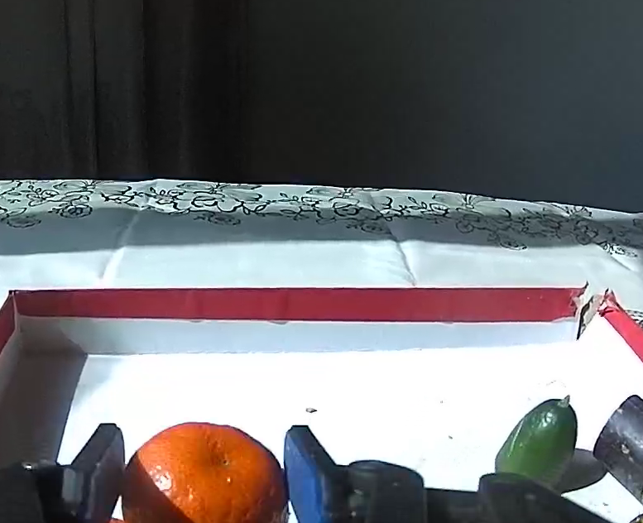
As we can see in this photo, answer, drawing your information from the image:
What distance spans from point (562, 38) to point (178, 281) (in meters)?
1.100

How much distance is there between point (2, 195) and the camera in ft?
1.691

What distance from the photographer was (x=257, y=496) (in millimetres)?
128

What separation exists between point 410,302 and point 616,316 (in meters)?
0.124

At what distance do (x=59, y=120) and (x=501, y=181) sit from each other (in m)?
0.902

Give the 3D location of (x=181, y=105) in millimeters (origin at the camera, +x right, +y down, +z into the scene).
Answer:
(-256, -296, 1113)

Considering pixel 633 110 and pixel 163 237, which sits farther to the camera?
pixel 633 110

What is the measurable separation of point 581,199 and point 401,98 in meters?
0.449

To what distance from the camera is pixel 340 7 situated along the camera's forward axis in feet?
3.964

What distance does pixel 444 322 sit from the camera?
1.065 ft

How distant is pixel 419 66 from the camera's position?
48.37 inches

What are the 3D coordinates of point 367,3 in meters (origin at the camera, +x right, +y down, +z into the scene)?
(0.111, -0.530, 1.200)

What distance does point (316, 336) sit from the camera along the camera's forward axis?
1.018 feet

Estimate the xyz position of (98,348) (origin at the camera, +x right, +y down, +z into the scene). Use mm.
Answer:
(-109, 43, 288)

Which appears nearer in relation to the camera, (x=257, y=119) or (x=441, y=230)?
(x=441, y=230)

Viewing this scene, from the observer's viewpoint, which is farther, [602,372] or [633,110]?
[633,110]

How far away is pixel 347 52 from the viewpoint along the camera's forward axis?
1.238 metres

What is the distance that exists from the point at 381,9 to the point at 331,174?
1.215 ft

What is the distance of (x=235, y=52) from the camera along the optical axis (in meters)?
1.240

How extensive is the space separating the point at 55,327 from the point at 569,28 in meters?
1.213

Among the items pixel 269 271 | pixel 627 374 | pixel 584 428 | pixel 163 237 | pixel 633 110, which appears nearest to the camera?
pixel 584 428

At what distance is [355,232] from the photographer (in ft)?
1.607

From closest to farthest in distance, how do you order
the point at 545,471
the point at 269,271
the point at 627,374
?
1. the point at 545,471
2. the point at 627,374
3. the point at 269,271
